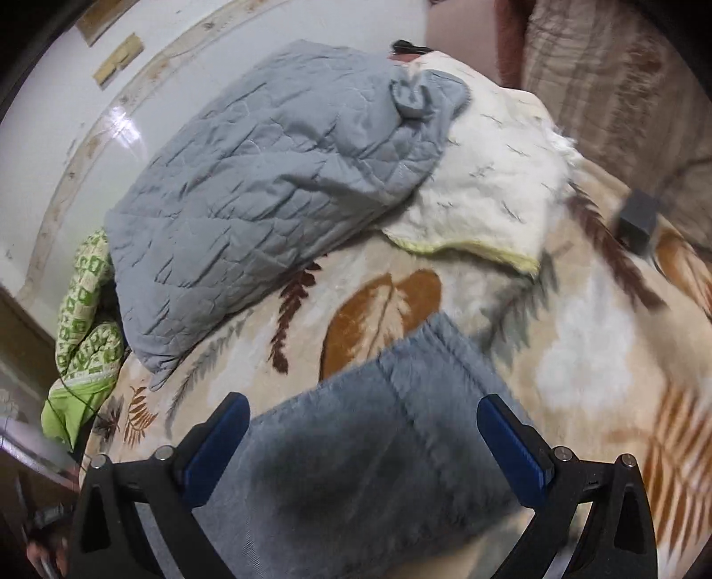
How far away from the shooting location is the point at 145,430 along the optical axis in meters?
0.330

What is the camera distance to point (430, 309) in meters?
0.244

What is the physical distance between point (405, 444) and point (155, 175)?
52.9cm

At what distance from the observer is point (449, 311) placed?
0.763 ft

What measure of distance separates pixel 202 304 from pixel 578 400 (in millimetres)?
408

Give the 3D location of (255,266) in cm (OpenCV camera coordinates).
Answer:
(-12.6, -5.7, 30.6)

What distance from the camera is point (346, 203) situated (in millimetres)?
275

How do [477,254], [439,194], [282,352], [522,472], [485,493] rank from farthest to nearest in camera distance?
[282,352] → [439,194] → [477,254] → [485,493] → [522,472]

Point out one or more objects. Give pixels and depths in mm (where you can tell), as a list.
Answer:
- striped cushion (623, 89)
- grey quilted pillow (267, 178): 258 mm
- small black adapter (639, 218)
- cream cloth (490, 187): 212 mm

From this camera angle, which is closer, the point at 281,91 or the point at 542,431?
the point at 542,431

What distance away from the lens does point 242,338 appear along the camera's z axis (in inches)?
13.12

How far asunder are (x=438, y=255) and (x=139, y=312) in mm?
439

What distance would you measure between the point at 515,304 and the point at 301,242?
0.772 ft

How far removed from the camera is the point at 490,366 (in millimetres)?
173

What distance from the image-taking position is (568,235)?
0.207 meters

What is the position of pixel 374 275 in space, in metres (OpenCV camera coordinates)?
(0.015, -0.042, 0.299)

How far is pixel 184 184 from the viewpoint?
0.307m

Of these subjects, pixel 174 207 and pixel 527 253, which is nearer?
pixel 527 253
